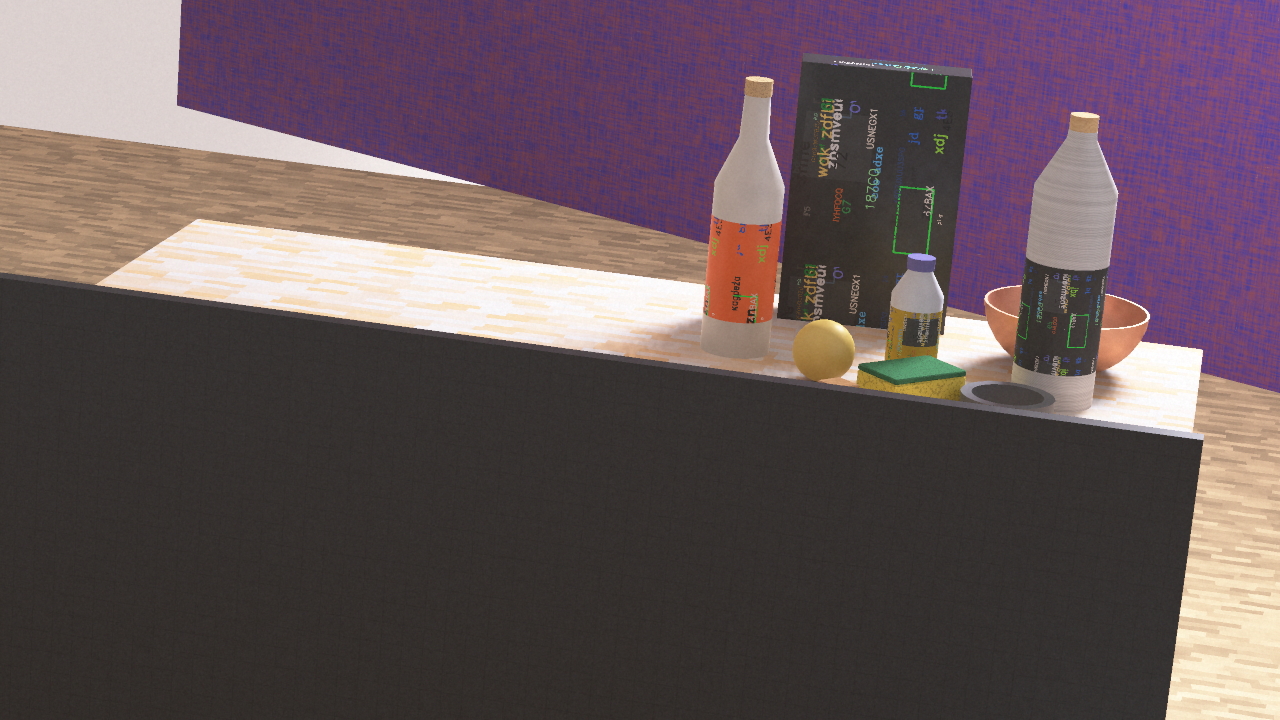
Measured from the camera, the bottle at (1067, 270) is 11.0 ft away.
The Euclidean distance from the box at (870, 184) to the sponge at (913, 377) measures 1.2 ft.
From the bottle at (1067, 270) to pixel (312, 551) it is 2.8 ft.
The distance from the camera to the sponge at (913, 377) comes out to 11.0 ft.
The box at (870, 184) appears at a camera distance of 11.9 ft.
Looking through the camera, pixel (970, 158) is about 24.3 ft away.
